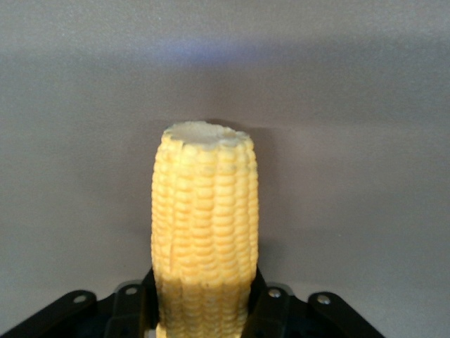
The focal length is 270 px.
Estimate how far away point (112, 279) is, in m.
0.18
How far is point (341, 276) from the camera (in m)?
0.16
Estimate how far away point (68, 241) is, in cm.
16.7
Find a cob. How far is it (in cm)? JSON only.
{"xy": [205, 174], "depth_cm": 10.4}
